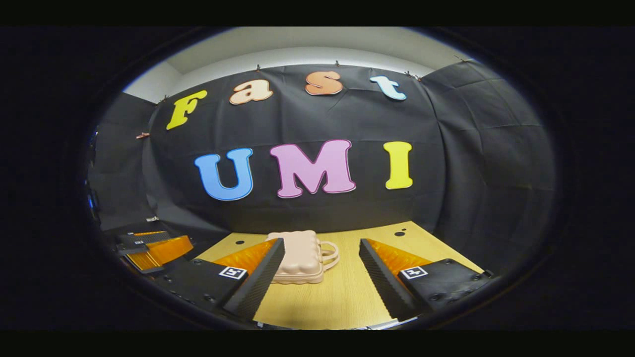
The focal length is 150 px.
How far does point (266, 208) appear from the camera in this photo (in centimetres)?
71.1

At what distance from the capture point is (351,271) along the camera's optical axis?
0.442 meters

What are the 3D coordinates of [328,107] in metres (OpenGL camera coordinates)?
(0.047, 0.425, -0.580)

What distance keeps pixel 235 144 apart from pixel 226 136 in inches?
3.01

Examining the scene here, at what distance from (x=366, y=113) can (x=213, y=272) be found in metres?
0.773

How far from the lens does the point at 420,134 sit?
62.4cm

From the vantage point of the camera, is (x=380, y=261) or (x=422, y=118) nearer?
(x=380, y=261)

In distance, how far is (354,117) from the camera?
1.962 ft

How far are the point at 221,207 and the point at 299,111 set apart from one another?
2.230 ft

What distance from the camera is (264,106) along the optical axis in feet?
1.835

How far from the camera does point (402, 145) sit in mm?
636

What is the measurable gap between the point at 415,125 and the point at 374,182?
45.8 cm

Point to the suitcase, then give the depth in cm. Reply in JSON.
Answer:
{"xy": [300, 257], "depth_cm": 39.9}

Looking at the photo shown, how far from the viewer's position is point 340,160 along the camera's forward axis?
0.650m

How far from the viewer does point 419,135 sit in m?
0.625

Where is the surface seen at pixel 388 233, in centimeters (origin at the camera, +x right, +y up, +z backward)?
(36.0, -25.2, -67.7)

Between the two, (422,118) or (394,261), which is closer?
(394,261)

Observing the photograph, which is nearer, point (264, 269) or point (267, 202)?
point (264, 269)
